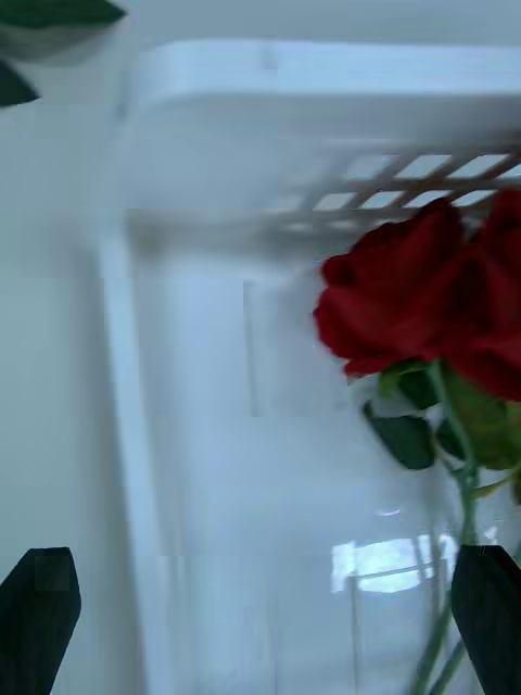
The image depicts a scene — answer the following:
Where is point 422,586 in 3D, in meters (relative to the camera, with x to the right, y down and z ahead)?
(0.102, 0.144, 0.256)

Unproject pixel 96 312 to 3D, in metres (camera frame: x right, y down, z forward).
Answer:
(-0.082, -0.019, 0.219)

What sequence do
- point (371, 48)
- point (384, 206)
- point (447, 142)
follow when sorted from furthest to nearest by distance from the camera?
point (384, 206), point (447, 142), point (371, 48)

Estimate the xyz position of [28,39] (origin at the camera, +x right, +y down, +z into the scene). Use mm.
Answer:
(-108, -148, 202)

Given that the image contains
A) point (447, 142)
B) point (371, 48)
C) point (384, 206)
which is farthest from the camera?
point (384, 206)

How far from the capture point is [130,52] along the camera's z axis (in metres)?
0.21

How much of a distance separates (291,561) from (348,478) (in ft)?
0.19

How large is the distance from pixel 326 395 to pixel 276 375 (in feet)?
0.10

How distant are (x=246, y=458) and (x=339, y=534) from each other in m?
0.07

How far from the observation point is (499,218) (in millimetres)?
172

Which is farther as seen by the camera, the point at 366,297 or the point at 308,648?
the point at 308,648

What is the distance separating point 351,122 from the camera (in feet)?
0.42

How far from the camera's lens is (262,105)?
0.12 metres

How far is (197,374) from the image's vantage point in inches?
8.92

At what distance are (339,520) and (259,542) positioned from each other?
4.7 centimetres

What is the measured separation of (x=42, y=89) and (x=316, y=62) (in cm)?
16.2

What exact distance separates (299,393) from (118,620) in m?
0.16

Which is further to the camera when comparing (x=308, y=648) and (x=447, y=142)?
(x=308, y=648)

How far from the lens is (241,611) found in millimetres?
240

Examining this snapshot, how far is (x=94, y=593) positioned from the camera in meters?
0.23

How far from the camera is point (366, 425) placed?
0.795ft

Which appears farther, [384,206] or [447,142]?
[384,206]

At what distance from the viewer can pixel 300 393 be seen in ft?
0.77
